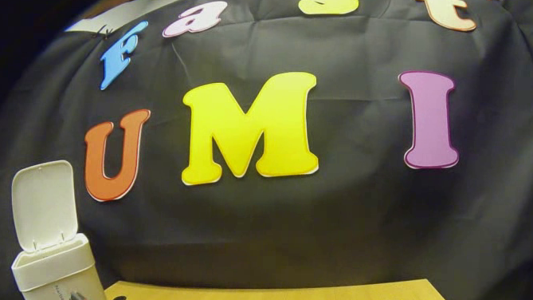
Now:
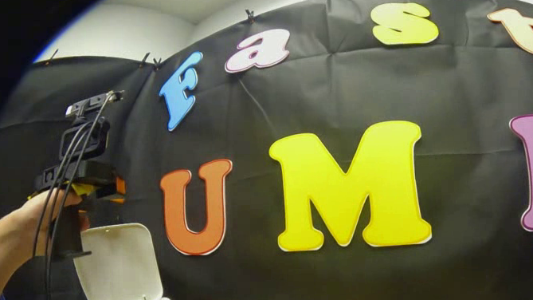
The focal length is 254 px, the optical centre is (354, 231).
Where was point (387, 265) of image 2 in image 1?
[278, 196]
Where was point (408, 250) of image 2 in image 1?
[296, 180]
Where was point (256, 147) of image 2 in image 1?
[174, 97]
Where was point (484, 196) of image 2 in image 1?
[369, 136]
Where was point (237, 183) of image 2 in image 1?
[151, 129]
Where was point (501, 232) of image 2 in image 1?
[385, 167]
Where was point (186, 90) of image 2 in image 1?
[125, 54]
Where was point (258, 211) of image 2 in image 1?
[168, 152]
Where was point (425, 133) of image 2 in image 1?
[321, 82]
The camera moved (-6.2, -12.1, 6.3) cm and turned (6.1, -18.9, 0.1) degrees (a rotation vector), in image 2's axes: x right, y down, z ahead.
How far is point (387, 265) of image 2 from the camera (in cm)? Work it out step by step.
Same point in image 1: (278, 196)
Lens distortion: too large to triangulate
Depth ~ 58.7 cm
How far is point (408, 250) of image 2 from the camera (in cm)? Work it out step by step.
Same point in image 1: (296, 180)
Lens distortion: too large to triangulate
Depth ~ 57.2 cm
